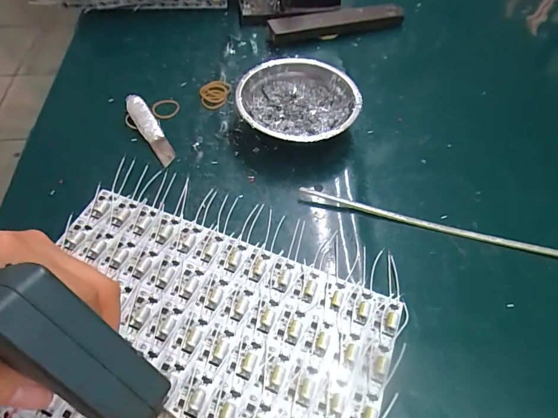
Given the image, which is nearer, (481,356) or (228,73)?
(481,356)

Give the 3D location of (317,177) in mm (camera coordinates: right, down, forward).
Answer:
(40, -32, 362)

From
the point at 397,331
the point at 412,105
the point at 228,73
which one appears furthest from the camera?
the point at 228,73

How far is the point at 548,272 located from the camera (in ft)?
0.988

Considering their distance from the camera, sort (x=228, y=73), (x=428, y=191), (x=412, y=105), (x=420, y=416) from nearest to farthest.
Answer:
(x=420, y=416)
(x=428, y=191)
(x=412, y=105)
(x=228, y=73)

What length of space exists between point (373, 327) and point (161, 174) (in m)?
0.241

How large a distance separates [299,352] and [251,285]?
65 mm

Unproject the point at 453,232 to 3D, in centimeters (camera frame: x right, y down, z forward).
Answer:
(15.8, 2.1, 32.2)

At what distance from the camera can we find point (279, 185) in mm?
356

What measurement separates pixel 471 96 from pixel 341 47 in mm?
177

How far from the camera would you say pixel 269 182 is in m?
0.359

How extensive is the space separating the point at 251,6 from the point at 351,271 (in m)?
0.438

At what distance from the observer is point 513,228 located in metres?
0.322

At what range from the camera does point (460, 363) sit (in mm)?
265

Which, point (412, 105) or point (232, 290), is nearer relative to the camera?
point (232, 290)

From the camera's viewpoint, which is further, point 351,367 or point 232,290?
point 232,290

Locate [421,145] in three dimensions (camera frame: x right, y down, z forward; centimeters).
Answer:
(15.3, -6.9, 38.2)

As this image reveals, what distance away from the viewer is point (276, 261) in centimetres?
30.6

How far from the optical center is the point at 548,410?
246mm

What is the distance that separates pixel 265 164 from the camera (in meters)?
0.372

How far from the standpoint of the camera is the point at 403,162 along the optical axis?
0.370 metres

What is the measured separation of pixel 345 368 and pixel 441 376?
7.0 centimetres

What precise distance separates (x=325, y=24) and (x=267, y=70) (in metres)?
0.141
